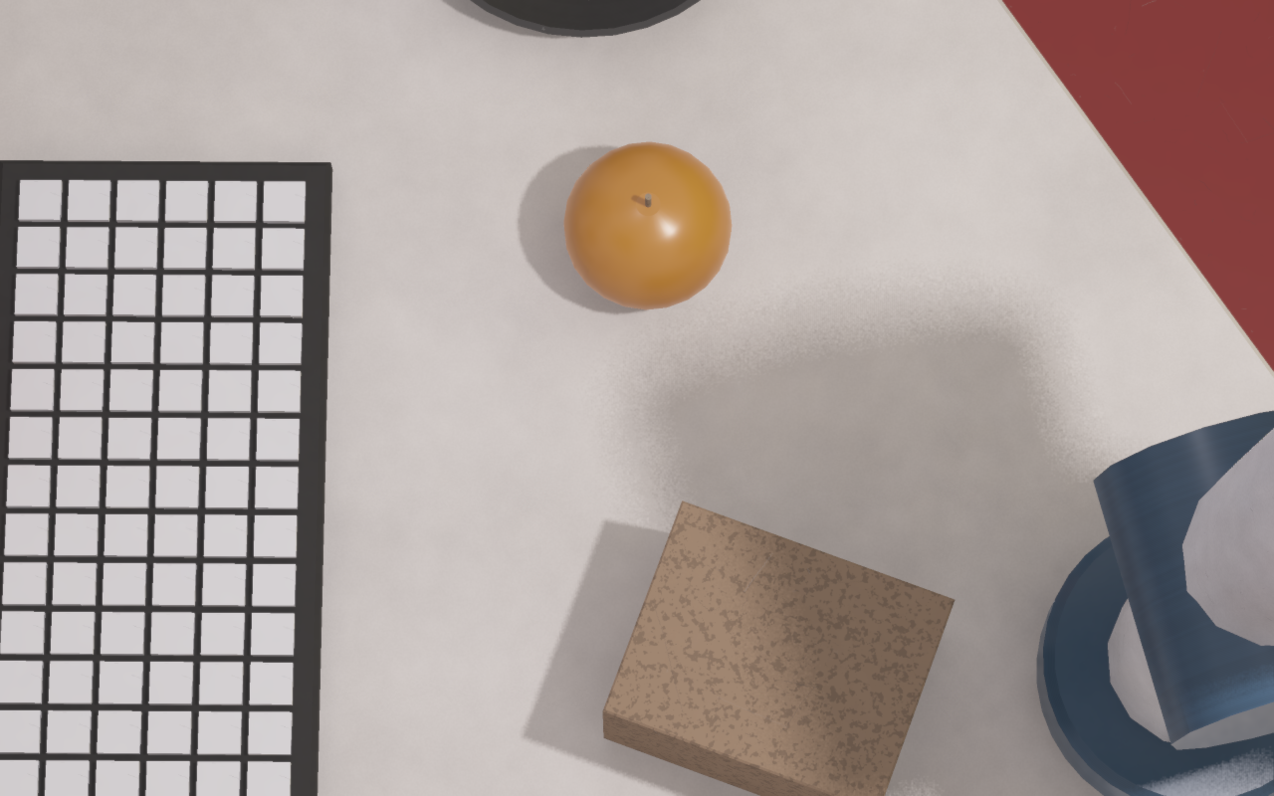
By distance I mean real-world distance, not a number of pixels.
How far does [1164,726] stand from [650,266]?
0.259m

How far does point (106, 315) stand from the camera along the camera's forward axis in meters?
1.640

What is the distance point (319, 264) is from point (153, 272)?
6.5cm

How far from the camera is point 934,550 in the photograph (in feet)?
5.358

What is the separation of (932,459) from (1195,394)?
0.349ft

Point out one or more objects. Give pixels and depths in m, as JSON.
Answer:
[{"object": "box", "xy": [773, 663], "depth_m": 1.558}]

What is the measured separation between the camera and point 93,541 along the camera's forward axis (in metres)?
1.616

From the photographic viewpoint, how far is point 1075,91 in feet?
8.267

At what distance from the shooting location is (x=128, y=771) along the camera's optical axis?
5.233ft

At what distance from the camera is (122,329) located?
5.367 ft

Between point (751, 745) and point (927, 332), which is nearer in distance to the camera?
point (751, 745)

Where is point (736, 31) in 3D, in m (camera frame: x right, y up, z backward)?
(0.039, 0.146, -1.683)

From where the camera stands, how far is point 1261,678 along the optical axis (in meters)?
1.389

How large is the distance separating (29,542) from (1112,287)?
43.2cm

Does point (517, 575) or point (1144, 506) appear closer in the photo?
point (1144, 506)

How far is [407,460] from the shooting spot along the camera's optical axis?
1.641 metres

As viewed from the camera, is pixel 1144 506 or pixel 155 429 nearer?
pixel 1144 506

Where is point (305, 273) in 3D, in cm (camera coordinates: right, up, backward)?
(-12.9, 4.9, -164.4)
